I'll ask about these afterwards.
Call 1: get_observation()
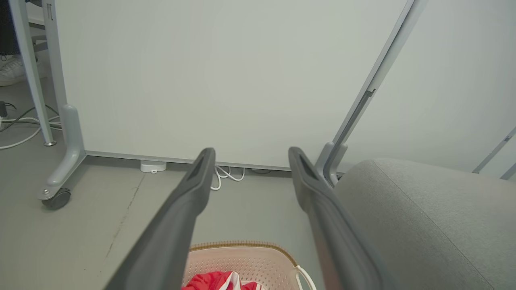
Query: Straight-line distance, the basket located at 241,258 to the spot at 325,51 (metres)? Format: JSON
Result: {"answer_m": 0.66}
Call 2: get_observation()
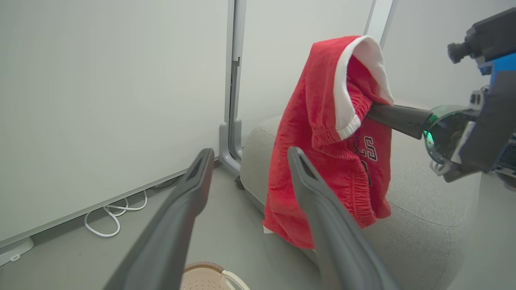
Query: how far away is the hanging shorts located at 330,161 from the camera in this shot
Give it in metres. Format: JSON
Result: {"answer_m": 0.20}
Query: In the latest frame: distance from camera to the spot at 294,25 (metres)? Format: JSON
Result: {"answer_m": 0.88}
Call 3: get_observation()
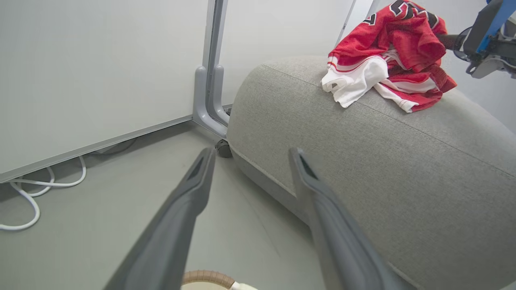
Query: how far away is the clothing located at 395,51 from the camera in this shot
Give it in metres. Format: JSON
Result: {"answer_m": 0.33}
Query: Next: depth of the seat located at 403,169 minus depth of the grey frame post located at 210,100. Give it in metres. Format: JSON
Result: {"answer_m": -0.44}
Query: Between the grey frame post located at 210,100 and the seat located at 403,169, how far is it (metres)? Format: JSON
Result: {"answer_m": 0.61}
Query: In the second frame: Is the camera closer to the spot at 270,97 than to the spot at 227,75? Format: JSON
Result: {"answer": false}
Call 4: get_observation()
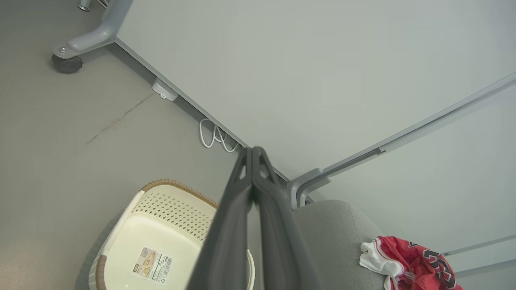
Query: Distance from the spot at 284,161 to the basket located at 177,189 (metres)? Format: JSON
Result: {"answer_m": 0.57}
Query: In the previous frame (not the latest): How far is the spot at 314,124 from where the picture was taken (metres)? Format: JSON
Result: {"answer_m": 0.35}
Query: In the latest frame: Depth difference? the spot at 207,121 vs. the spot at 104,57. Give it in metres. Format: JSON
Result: {"answer_m": 0.22}
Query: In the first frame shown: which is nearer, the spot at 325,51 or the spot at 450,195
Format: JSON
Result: {"answer": "spot at 450,195"}
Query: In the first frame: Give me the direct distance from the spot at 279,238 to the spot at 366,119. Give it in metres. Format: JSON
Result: {"answer_m": 0.61}
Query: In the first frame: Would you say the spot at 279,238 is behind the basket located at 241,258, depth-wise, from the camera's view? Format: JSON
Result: {"answer": true}
